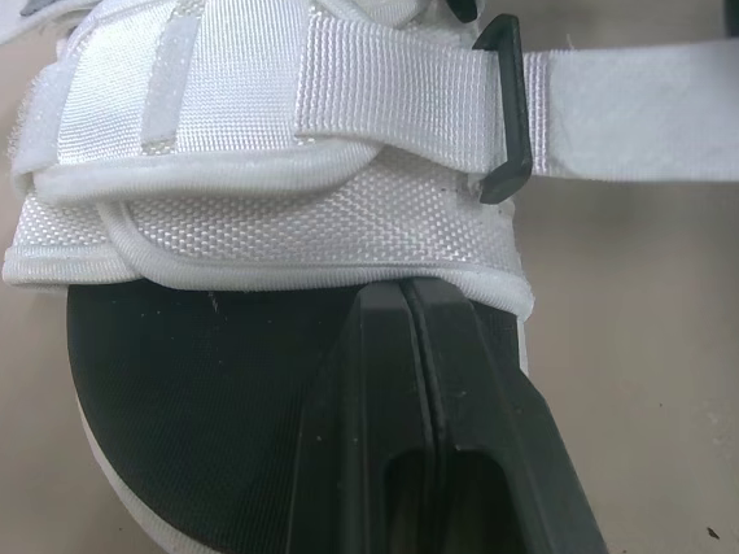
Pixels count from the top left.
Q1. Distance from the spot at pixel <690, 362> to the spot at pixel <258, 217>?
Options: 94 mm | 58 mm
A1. 94 mm

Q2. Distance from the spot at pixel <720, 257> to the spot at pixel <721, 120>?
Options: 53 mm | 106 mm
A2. 53 mm

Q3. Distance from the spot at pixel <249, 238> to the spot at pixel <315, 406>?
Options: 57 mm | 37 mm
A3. 37 mm

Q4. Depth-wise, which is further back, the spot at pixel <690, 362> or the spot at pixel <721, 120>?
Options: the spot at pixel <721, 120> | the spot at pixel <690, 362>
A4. the spot at pixel <690, 362>

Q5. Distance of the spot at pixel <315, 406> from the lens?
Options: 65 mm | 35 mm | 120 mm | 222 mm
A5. 65 mm

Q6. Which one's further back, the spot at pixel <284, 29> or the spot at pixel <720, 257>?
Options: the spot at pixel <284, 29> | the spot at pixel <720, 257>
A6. the spot at pixel <720, 257>

